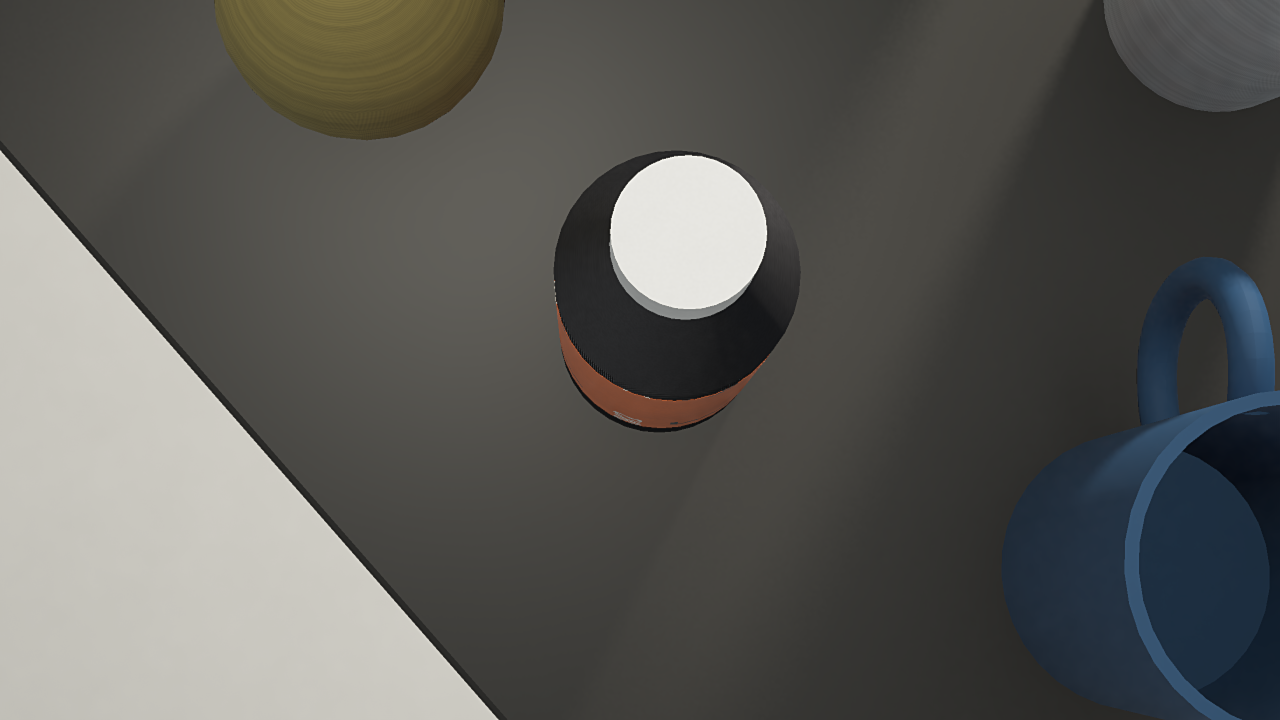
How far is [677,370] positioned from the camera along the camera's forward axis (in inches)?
14.08

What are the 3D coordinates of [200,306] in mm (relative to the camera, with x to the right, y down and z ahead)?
(-118, -14, 459)

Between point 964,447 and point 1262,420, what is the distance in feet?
0.297

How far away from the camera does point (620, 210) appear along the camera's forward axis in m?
0.327

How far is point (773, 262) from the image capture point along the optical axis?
0.354m

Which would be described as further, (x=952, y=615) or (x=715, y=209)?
(x=952, y=615)

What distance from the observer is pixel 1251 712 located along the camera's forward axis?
39.9 cm

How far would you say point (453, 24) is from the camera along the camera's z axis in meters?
0.412

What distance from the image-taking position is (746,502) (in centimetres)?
45.7

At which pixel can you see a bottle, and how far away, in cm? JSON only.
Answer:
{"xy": [672, 288], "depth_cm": 32.6}

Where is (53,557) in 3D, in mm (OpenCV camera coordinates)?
(-454, 153, 1322)

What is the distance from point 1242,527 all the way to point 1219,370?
4.3 centimetres

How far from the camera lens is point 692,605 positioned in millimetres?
453

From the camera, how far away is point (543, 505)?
0.455 metres

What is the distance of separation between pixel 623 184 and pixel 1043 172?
0.163 metres

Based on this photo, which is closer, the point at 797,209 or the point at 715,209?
the point at 715,209

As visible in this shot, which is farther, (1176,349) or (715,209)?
(1176,349)

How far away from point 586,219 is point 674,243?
3.8 centimetres
